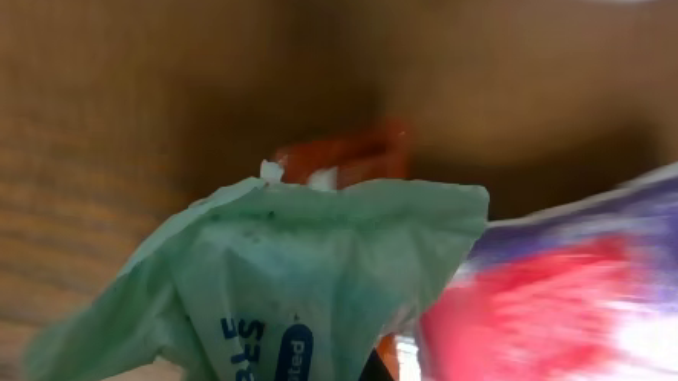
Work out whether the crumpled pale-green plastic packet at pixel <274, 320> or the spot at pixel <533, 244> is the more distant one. The spot at pixel <533, 244> lies farther out.
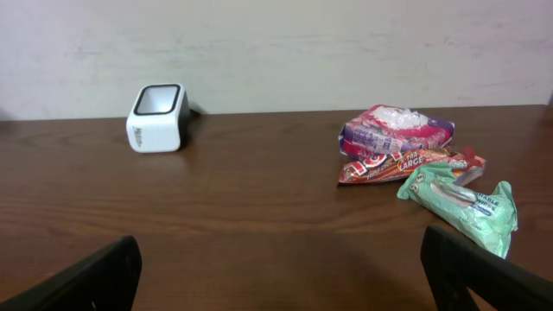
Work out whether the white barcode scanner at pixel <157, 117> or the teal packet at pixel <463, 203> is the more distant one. The white barcode scanner lies farther out.
